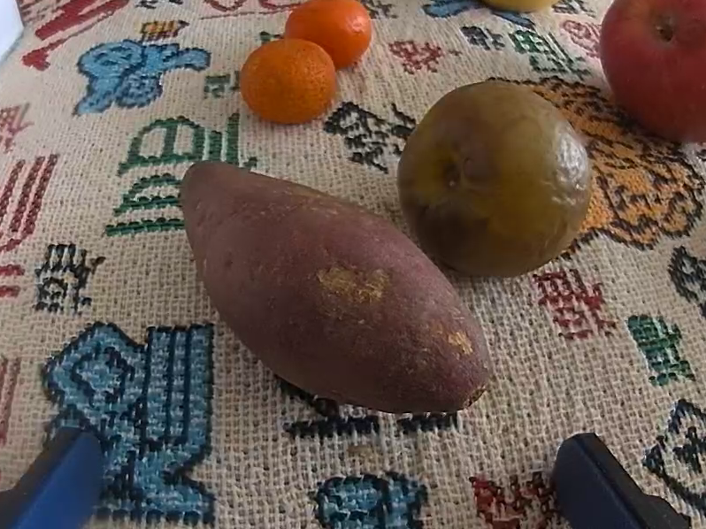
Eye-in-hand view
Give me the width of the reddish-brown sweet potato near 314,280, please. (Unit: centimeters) About 3.6 cm.
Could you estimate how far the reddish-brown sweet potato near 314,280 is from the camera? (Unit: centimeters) About 9.7 cm.
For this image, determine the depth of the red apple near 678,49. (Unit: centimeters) About 14.7 cm.
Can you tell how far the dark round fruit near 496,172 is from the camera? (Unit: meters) About 0.113 m.
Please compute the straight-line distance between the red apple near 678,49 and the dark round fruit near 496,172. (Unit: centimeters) About 10.7 cm.
